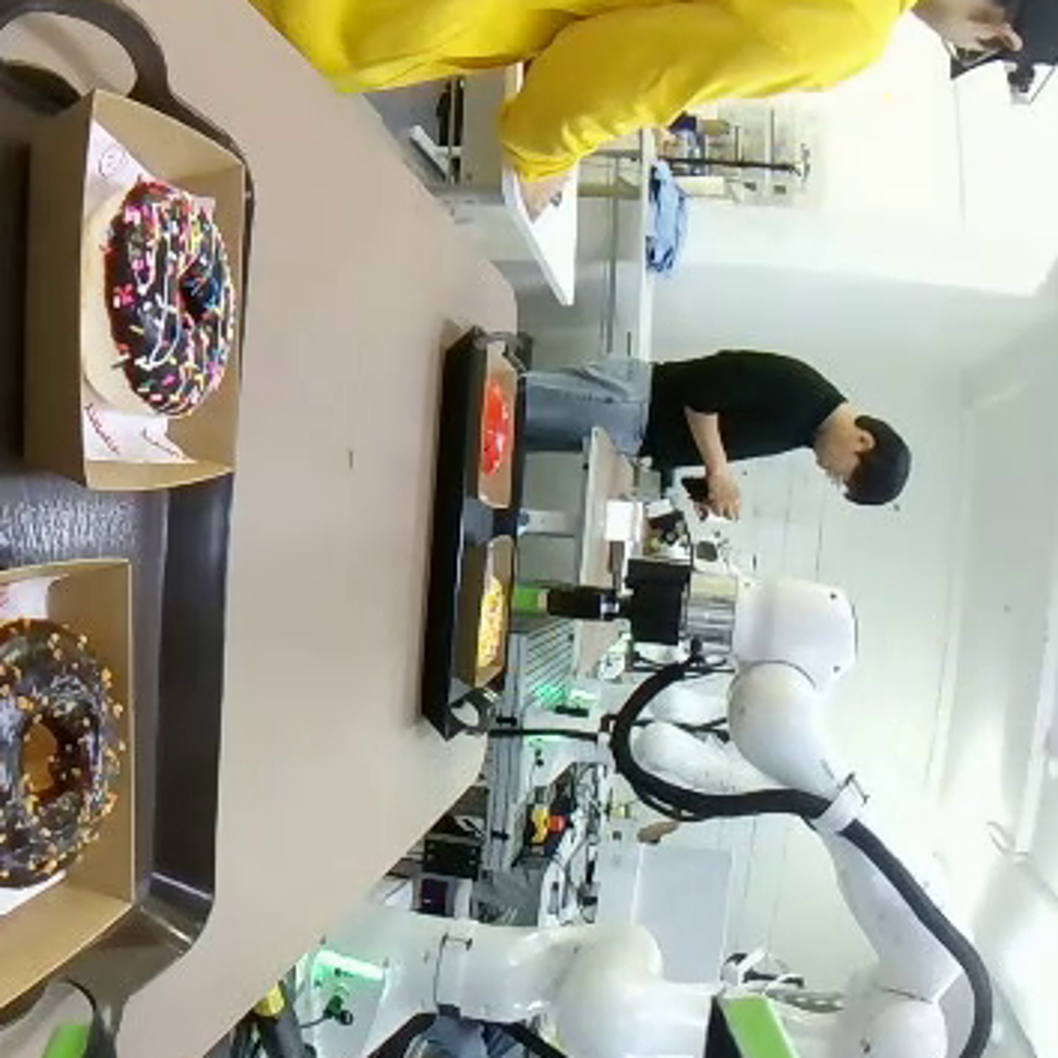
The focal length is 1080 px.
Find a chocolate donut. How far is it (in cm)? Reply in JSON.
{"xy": [19, 733], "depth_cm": 33.9}
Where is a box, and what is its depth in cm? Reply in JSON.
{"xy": [177, 156], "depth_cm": 40.7}
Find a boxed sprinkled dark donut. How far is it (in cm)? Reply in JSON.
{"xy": [138, 201], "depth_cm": 37.8}
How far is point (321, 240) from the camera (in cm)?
64.4
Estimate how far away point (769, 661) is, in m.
1.04
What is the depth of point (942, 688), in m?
4.42
